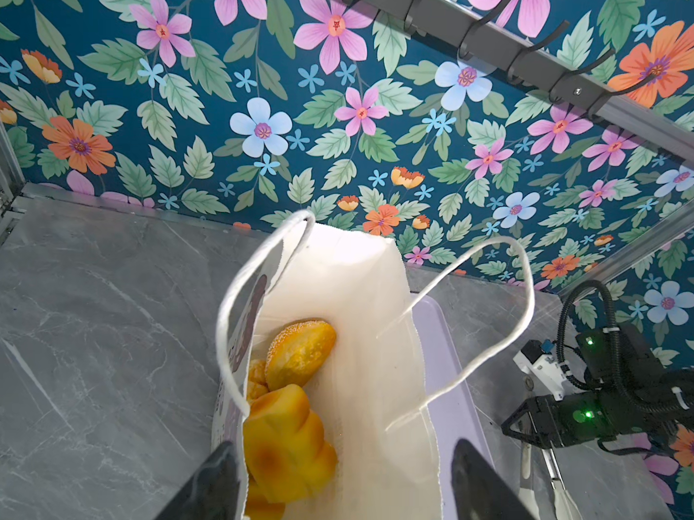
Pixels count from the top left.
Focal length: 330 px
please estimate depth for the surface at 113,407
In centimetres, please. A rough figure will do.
38 cm
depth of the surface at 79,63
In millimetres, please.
411 mm
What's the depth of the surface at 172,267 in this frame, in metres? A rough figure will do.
0.51 m
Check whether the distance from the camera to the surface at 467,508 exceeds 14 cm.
no
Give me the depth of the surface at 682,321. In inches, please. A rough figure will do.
26 in
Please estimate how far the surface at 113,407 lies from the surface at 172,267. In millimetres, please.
196 mm
